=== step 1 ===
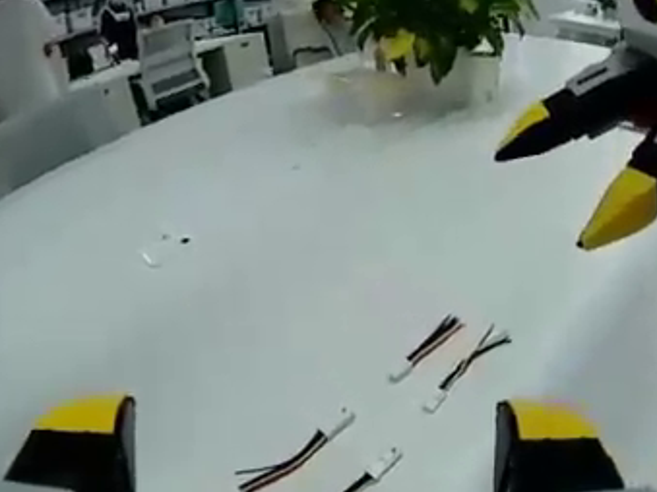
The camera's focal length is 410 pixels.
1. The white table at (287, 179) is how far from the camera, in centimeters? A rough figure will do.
Measured from the camera, the white table at (287, 179) is 58 cm away.
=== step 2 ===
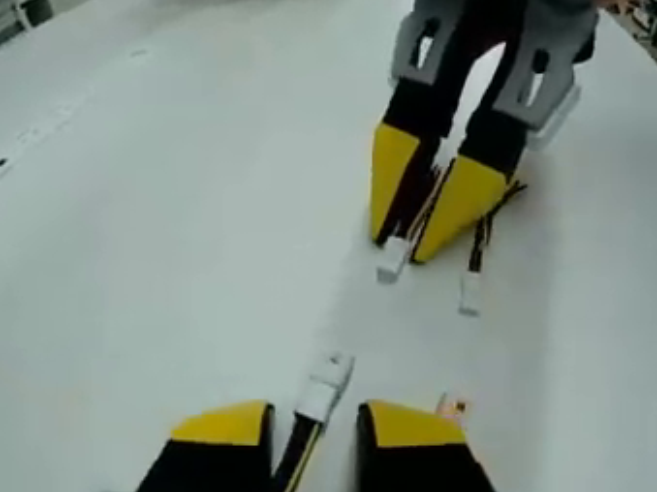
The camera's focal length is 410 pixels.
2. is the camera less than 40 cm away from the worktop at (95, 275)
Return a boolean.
True
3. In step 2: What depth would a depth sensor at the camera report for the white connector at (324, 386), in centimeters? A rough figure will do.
From where the picture was taken, the white connector at (324, 386) is about 13 cm away.
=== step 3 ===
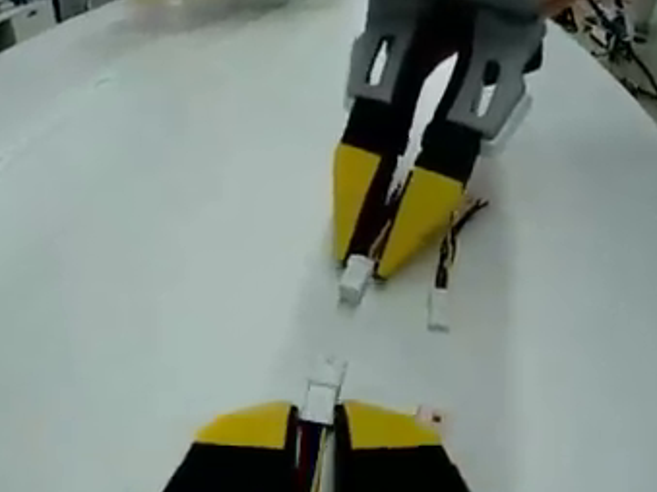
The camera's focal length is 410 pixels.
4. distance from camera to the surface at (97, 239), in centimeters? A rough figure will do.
Relative to the camera, the surface at (97, 239) sits at a depth of 20 cm.
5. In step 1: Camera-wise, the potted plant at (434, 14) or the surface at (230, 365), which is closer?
From the camera's viewpoint, the closer of the potted plant at (434, 14) and the surface at (230, 365) is the surface at (230, 365).
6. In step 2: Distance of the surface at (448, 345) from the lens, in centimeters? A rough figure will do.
From the lens, the surface at (448, 345) is about 14 cm away.
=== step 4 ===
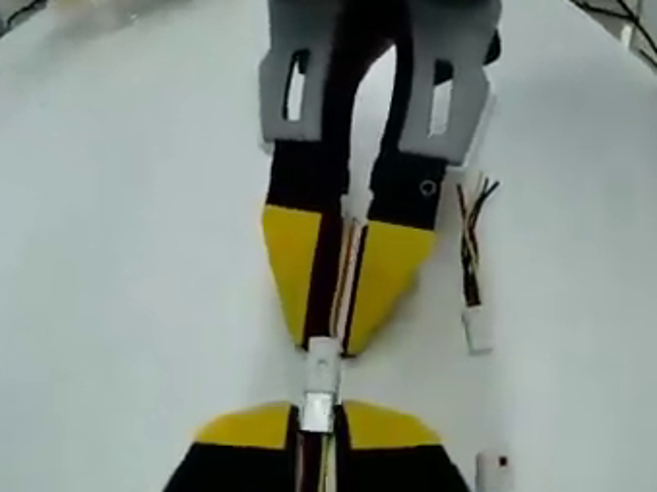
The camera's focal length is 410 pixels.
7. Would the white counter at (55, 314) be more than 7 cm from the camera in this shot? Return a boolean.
True
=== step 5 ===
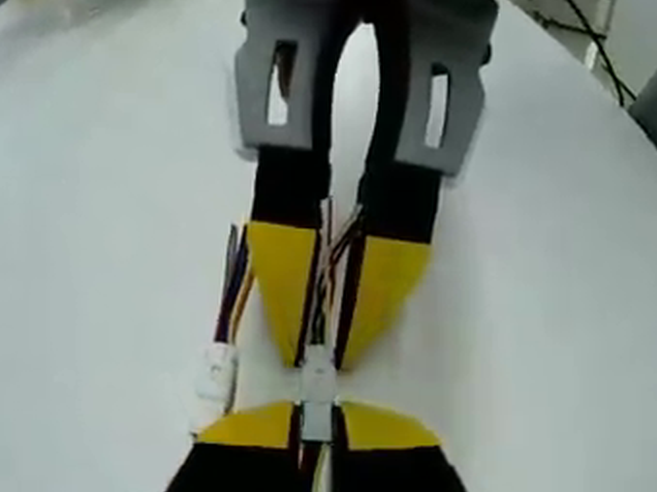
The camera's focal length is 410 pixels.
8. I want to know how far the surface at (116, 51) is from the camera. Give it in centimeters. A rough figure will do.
Looking through the camera, the surface at (116, 51) is about 33 cm away.
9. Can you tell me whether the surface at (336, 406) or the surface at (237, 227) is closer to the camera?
In this photo, of the surface at (336, 406) and the surface at (237, 227), the one closer to the camera is the surface at (336, 406).
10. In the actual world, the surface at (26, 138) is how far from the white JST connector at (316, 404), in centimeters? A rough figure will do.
The vector from the surface at (26, 138) to the white JST connector at (316, 404) has a length of 28 cm.
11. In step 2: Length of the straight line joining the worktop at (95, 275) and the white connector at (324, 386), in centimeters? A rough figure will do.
The 3D distance between the worktop at (95, 275) and the white connector at (324, 386) comes to 12 cm.
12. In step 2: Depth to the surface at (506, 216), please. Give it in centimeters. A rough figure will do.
The range from the camera to the surface at (506, 216) is 19 cm.
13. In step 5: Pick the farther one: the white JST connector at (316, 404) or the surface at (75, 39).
Between the white JST connector at (316, 404) and the surface at (75, 39), the one lying at greater depth is the surface at (75, 39).
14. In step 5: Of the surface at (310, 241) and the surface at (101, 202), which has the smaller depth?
The nearer to the camera, of the surface at (310, 241) and the surface at (101, 202), is the surface at (310, 241).
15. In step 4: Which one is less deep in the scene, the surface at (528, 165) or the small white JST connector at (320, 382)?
Between the small white JST connector at (320, 382) and the surface at (528, 165), the nearer to the camera turns out to be the small white JST connector at (320, 382).
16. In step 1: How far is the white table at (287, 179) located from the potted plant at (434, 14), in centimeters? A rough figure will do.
The straight-line distance between the white table at (287, 179) and the potted plant at (434, 14) is 40 cm.
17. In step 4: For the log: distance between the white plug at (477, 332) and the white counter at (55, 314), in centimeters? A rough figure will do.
The actual distance between the white plug at (477, 332) and the white counter at (55, 314) is close to 18 cm.
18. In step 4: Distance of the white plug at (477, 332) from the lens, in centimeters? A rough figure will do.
The depth of the white plug at (477, 332) is 14 cm.
